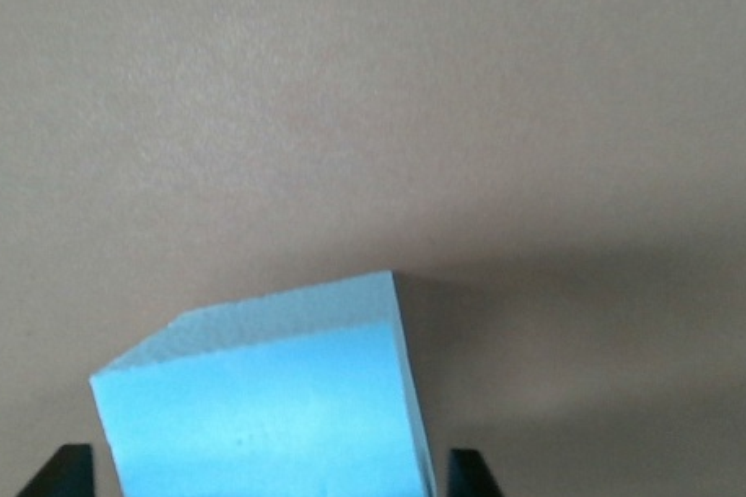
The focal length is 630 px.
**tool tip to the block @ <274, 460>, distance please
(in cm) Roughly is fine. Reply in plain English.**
The block @ <274, 460> is located 5cm from the end effector's fingertips.

